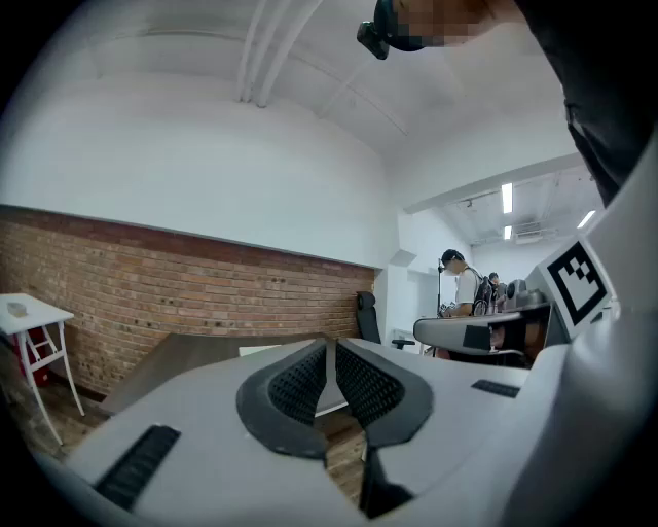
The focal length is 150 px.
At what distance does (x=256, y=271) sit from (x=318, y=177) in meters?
1.00

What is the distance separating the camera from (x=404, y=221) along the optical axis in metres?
1.68

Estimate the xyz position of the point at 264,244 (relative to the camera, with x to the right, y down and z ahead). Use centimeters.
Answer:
(-46.1, -12.1, 104.6)

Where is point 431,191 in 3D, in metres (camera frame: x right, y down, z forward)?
(1.096, -0.754, 1.423)

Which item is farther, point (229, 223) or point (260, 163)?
point (260, 163)

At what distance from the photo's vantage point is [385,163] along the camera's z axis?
6.591ft

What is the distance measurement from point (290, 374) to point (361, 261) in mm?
1495

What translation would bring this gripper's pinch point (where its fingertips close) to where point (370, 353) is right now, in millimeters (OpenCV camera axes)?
(16, 0, -29)

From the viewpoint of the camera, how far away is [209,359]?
1.928ft

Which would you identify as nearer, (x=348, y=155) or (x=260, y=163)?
(x=260, y=163)

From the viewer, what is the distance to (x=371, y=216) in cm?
168.0

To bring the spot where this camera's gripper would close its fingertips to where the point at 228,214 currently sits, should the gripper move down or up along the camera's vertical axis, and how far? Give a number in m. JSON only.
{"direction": "up", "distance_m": 0.373}

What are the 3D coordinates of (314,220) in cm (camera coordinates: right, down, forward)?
(-13.3, -34.5, 127.9)

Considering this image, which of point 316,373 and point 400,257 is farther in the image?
point 400,257

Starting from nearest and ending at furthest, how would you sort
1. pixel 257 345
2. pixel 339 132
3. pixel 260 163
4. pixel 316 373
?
pixel 316 373, pixel 257 345, pixel 260 163, pixel 339 132

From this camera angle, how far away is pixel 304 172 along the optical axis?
4.189 feet

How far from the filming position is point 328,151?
1.46 m

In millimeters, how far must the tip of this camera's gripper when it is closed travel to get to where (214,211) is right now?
1158

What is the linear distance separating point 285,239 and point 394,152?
202.8 cm

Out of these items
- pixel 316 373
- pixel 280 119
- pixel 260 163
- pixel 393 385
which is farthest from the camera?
pixel 280 119

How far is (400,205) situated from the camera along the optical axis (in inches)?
68.09

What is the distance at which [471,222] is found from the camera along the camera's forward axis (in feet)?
11.12

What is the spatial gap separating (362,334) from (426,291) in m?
1.63

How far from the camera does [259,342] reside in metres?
0.96

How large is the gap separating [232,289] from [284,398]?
1.18 metres

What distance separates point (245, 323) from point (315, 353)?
119.5cm

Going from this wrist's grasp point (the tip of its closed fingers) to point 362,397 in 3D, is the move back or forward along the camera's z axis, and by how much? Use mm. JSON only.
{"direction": "back", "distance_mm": 37}
